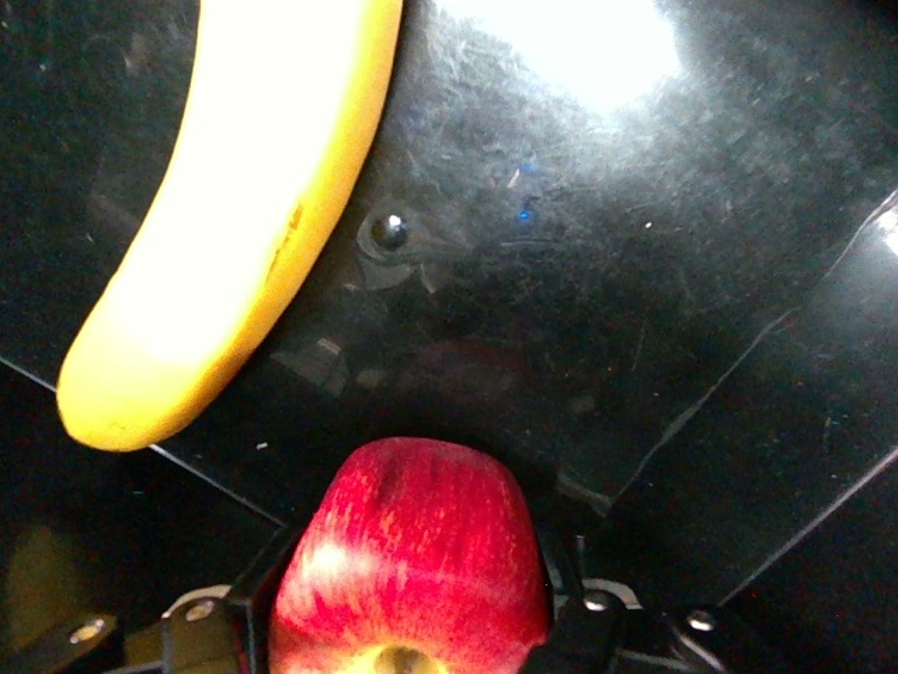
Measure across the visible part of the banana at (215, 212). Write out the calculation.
Physical size: about 3.7 cm
Opposite edges: (158, 190), (320, 252)
Size in the image = sqrt((320 - 158)^2 + (252 - 190)^2) = 173 px
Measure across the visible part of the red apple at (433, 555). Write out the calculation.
Physical size: about 5.7 cm
Opposite edges: (293, 555), (539, 555)
Size in the image = 539 - 293 = 246 px
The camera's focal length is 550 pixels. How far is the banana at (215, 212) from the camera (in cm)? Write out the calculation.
Depth = focal length * physical size / size in the image = 550 * 3.7 / 173 = 11.8 cm
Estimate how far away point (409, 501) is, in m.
0.122
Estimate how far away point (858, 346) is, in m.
0.142
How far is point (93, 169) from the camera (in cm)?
15.5
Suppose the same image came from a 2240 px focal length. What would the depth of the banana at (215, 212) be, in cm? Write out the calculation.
Depth = focal length * physical size / size in the image = 2240 * 3.7 / 173 = 47.9 cm
